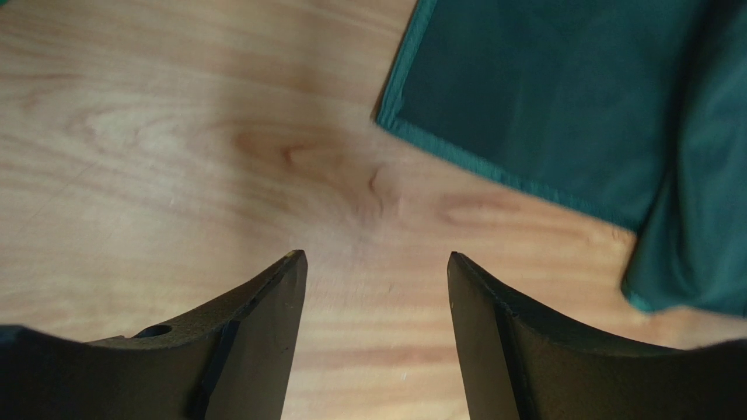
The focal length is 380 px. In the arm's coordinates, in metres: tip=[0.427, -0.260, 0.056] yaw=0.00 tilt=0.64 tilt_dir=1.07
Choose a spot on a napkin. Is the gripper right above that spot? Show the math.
Napkin: at (569, 96)
Spot straight below the gripper: (351, 228)
Gap right in the image ≈ 0.118 m
Gap up in the image ≈ 0.061 m
Image right, in the arm's axes = (cos(yaw), sin(yaw)) = (cos(0.00), sin(0.00)) = (1.000, 0.000)
Image up, in the arm's axes = (-sin(yaw), cos(yaw)) = (0.000, 1.000)
Move = gap right × image right + gap up × image up = 0.118 × (1.000, 0.000) + 0.061 × (0.000, 1.000) = (0.118, 0.061) m
Goal = tip + move = (0.427, -0.260) + (0.118, 0.061) = (0.545, -0.199) m
Distance to move = √(0.118² + 0.061²) = 0.133 m
Lined up (within 0.02 m)? 0.133 ≥ 0.02, so no
